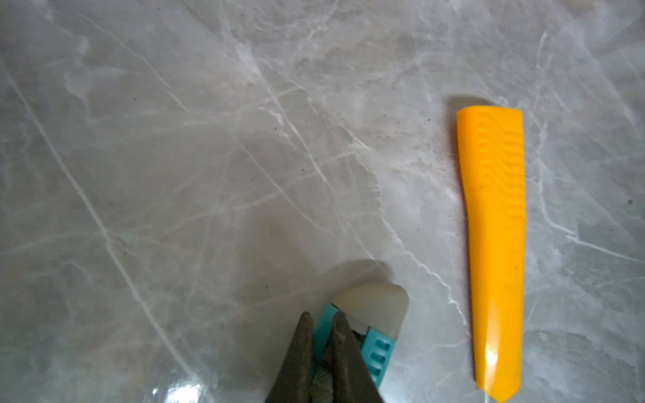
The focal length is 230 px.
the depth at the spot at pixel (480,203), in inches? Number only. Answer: 4.5
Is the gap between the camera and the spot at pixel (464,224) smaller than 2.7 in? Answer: No
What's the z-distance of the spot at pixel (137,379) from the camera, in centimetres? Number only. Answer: 9.2
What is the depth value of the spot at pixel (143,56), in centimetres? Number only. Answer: 10.5
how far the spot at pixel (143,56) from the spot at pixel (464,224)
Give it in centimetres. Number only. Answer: 18.0
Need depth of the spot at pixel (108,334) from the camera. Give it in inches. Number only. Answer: 3.6
